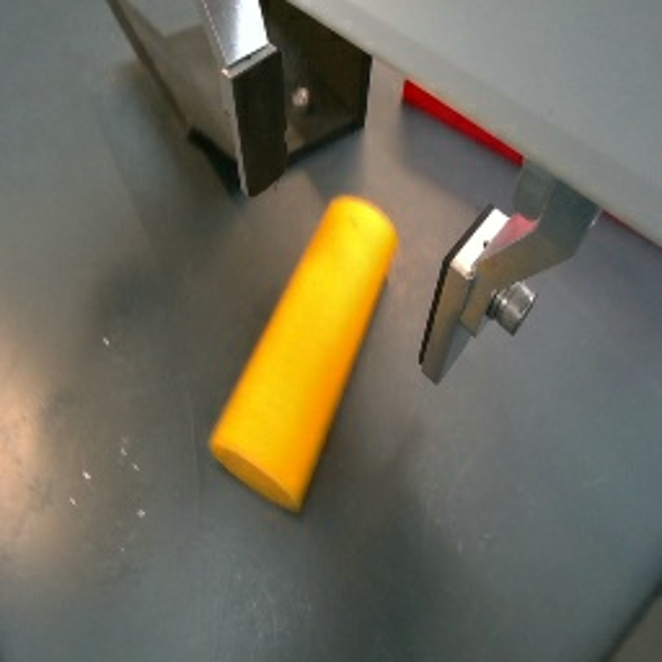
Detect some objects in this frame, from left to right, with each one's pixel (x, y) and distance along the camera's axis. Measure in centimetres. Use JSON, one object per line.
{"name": "yellow cylinder", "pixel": [270, 435], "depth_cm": 13.1}
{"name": "red object", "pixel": [417, 96], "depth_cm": 24.5}

